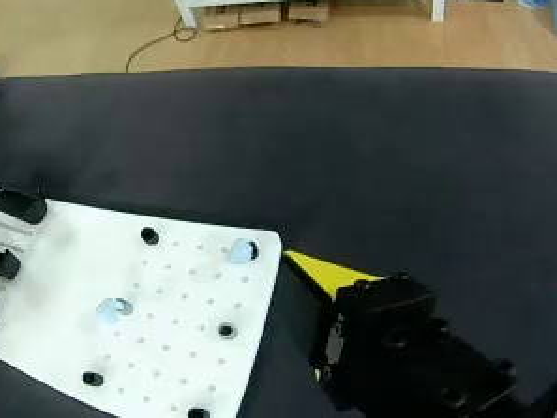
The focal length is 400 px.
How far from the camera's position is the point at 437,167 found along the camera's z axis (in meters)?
0.307

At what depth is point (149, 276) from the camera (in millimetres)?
285

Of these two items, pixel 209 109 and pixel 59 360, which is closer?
pixel 59 360

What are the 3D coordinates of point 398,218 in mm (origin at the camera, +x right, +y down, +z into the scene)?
(91, 10, 292)

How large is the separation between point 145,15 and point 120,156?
180.3cm

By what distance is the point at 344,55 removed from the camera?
1.458 m

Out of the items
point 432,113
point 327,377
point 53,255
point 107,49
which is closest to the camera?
point 327,377

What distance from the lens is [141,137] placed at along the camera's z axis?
0.364 m

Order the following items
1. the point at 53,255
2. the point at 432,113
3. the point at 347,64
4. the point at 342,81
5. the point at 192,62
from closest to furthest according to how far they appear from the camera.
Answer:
1. the point at 53,255
2. the point at 432,113
3. the point at 342,81
4. the point at 347,64
5. the point at 192,62

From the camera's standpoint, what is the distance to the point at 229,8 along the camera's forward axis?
1.641 m

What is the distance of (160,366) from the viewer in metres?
0.252

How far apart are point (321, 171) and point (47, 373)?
265mm

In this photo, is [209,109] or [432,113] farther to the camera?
[209,109]

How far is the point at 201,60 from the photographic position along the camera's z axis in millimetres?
1552

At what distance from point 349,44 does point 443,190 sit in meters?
1.351

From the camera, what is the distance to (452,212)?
287 mm

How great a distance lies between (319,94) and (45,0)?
8.982ft

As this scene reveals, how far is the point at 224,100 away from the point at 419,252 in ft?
0.759

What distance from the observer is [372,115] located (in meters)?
0.341

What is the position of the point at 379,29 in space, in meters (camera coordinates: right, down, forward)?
(0.463, -0.701, 1.506)

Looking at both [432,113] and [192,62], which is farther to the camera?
[192,62]

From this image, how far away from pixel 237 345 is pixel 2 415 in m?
0.197

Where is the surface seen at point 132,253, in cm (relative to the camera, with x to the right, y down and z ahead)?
(-11.1, 3.8, 29.5)
